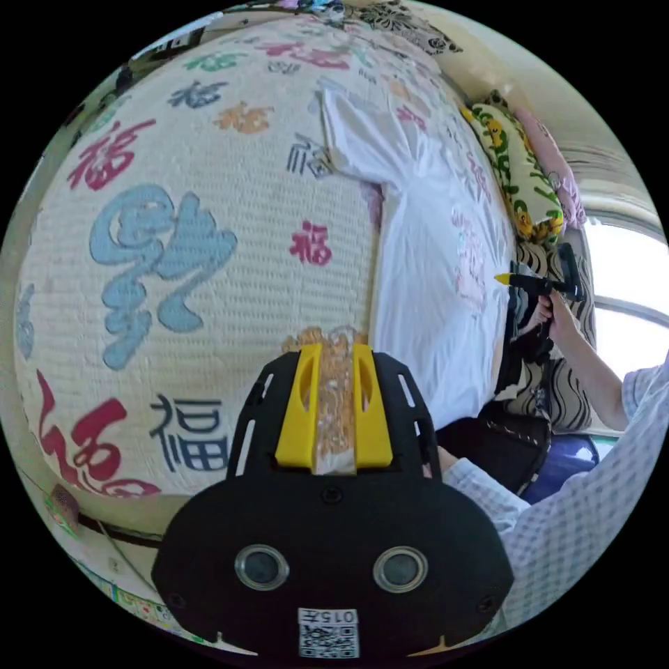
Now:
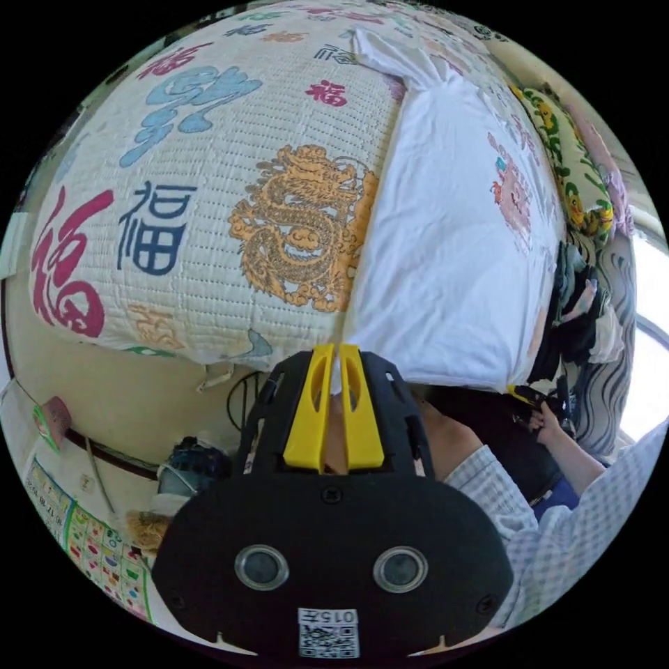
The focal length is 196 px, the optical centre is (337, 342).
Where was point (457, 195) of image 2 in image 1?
[421, 314]
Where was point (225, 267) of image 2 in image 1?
hidden
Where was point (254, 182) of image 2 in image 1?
hidden
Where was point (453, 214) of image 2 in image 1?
[418, 334]
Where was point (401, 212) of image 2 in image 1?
hidden
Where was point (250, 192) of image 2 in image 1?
hidden
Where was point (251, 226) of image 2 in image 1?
hidden
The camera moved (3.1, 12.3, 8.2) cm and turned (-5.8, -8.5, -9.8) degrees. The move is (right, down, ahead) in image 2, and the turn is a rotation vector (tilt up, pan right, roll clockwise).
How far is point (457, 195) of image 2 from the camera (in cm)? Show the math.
Match in image 1: (421, 314)
Lens distortion: too large to triangulate
Depth by eye ≈ 15.8 cm
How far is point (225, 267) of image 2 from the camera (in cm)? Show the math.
Match in image 1: hidden, so can't triangulate
Depth by eye ≈ 11.4 cm
